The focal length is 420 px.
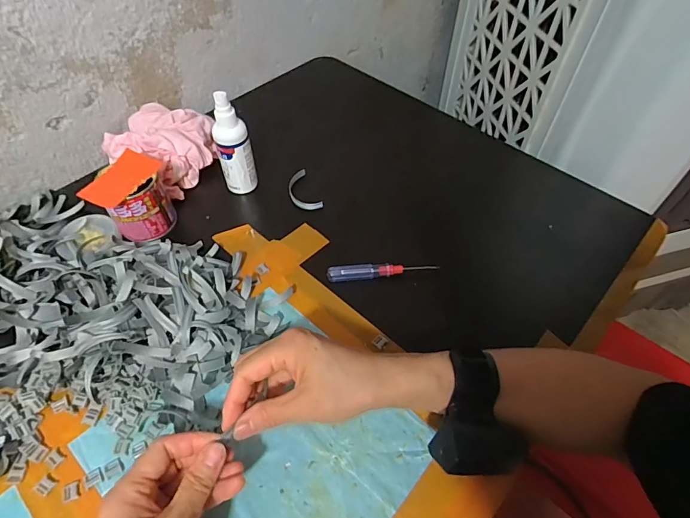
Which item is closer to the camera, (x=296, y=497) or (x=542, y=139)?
(x=296, y=497)

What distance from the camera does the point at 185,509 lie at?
10.52 inches

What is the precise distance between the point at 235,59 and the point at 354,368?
535 mm

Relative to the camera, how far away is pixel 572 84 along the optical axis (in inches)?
24.38

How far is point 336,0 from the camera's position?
2.371ft

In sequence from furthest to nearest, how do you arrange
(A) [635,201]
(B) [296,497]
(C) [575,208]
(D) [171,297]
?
(A) [635,201] → (C) [575,208] → (D) [171,297] → (B) [296,497]

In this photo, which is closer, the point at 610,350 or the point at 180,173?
the point at 180,173

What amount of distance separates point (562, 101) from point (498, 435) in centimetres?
54.1

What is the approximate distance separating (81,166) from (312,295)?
1.207ft

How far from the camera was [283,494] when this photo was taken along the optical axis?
33.6cm

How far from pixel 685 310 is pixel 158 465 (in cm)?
141.5

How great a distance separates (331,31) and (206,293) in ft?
1.845

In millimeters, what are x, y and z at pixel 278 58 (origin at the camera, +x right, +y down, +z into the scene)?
(-110, -333, 699)

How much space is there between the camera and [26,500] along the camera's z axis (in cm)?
33.0

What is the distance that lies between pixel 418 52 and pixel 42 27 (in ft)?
2.521

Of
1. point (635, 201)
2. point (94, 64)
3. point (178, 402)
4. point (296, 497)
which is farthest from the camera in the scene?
point (635, 201)

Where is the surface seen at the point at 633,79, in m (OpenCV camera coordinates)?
(0.368, -0.229, 0.536)

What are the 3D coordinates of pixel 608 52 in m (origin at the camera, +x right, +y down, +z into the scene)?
(0.345, -0.269, 0.550)

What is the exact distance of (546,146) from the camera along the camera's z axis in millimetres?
709

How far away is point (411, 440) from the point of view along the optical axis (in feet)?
1.186

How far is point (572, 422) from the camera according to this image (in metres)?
0.329

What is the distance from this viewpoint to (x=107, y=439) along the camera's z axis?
35.8 cm
